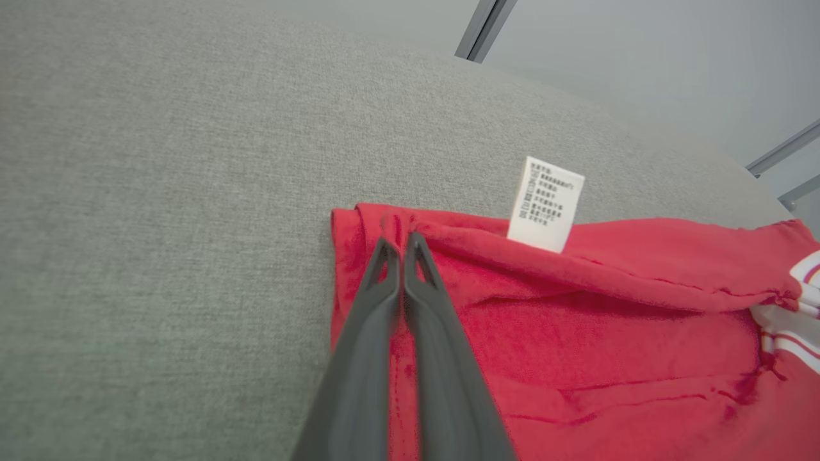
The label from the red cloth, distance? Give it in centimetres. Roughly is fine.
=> 9 cm
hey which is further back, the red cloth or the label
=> the red cloth
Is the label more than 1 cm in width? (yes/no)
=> yes
